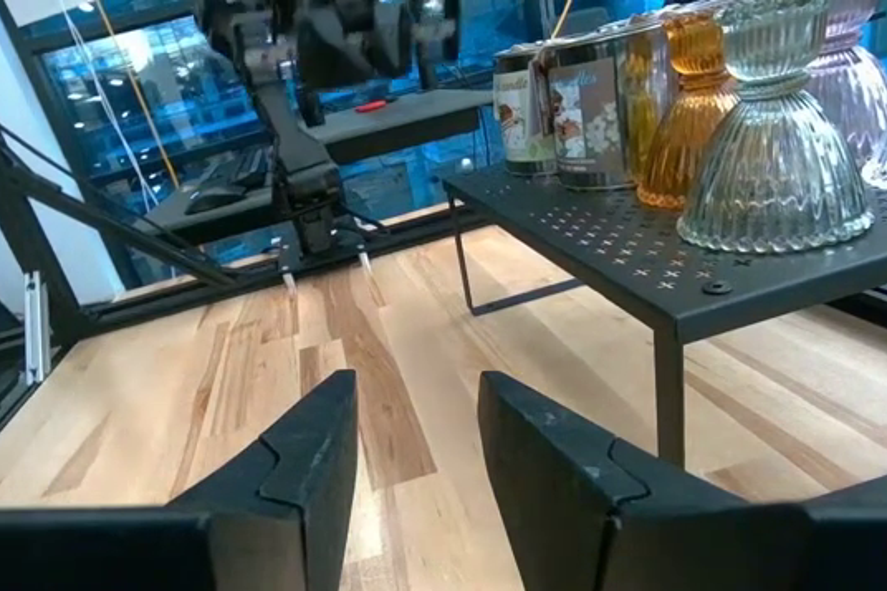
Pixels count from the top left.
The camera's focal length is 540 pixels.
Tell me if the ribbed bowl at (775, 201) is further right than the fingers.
Yes.
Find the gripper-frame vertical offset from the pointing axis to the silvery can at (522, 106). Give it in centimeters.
5.1 cm up.
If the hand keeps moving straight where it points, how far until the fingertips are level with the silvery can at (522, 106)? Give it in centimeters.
29.7 cm.
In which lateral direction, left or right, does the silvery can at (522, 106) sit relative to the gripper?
Right.
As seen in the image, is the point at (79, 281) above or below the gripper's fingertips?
Above.
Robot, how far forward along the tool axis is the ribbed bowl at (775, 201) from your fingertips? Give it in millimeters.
110 mm.
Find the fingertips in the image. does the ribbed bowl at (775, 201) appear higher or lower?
Higher.
